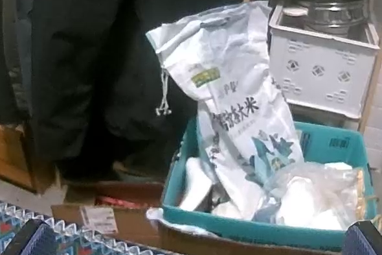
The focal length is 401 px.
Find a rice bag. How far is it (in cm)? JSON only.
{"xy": [236, 103], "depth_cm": 68.7}
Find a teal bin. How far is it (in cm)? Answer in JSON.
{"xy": [270, 212], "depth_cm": 63.2}
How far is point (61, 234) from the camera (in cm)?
51.1
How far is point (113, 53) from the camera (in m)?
0.718
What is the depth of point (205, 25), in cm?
62.2
